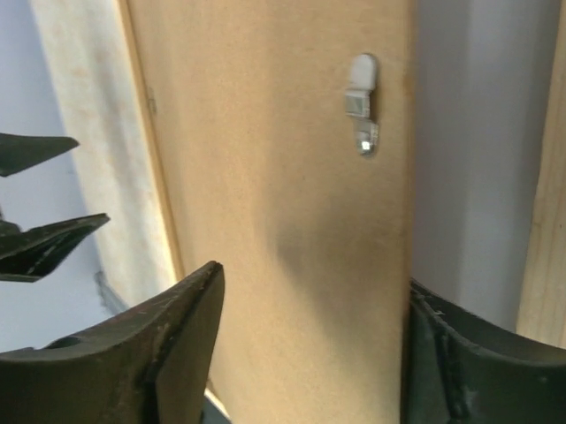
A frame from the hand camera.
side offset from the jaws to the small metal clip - right: 0.018 metres
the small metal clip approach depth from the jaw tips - 0.010 metres
